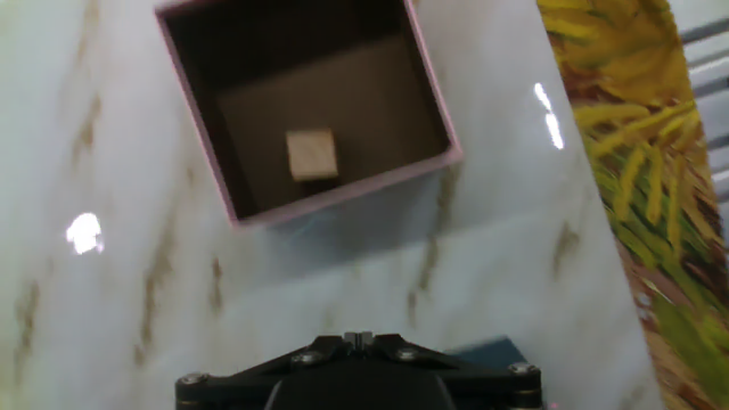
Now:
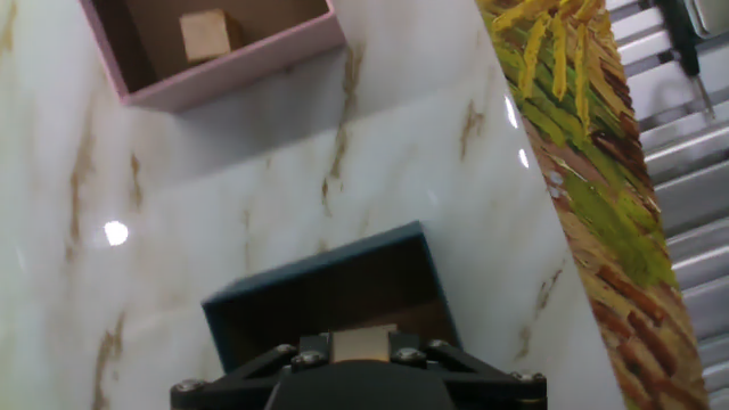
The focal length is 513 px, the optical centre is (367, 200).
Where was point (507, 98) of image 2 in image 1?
[602, 220]
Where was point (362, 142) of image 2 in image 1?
[454, 257]
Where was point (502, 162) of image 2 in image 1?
[594, 281]
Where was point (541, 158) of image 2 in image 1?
[632, 280]
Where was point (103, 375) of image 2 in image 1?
out of view
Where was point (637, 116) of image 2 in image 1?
[724, 244]
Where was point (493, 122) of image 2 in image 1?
[588, 242]
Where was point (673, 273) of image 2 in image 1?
out of view
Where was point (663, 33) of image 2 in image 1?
out of view
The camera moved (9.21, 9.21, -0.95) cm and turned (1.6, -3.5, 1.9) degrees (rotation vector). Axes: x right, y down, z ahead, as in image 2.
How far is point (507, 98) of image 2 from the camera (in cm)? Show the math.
In image 1: (602, 220)
Lens distortion: small
Corrected for the turn = (602, 220) rotated by (-1.6, 3.5, -1.9) degrees = (642, 227)
Parallax in x = 642 - 507 = 135 px
Pixels from centre = 642 - 367 = 275 px
Depth = (focal length * move right - pixels from centre * move ahead) / parallax = (513 * 9.21 - 275 * (-0.95)) / 135 = (4724.73 - (-261.25)) / 135 = 4985.98 / 135 = 36.9 cm
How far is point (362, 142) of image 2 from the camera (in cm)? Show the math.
In image 1: (454, 257)
Lens distortion: small
Corrected for the turn = (454, 257) rotated by (-1.6, 3.5, -1.9) degrees = (489, 269)
Parallax in x = 489 - 362 = 127 px
Pixels from centre = 489 - 367 = 122 px
Depth = (focal length * move right - pixels from centre * move ahead) / parallax = (513 * 9.21 - 122 * (-0.95)) / 127 = (4724.73 - (-115.9)) / 127 = 4840.63 / 127 = 38.1 cm
